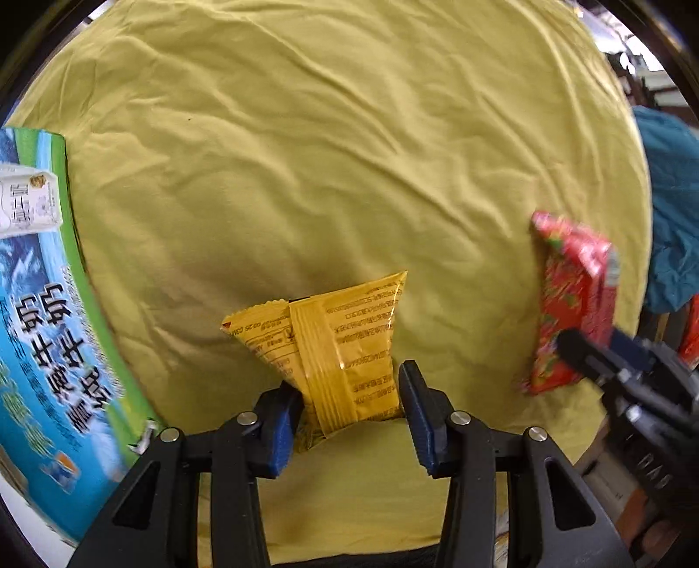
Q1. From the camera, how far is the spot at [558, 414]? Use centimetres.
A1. 15.5 cm

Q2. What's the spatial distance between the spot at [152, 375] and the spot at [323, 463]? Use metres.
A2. 0.106 m

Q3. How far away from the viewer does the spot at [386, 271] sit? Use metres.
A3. 0.107 m

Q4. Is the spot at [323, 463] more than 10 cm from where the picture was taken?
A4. Yes

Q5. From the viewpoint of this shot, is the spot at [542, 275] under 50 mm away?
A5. No

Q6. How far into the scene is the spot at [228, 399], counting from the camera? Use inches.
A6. 4.4 in

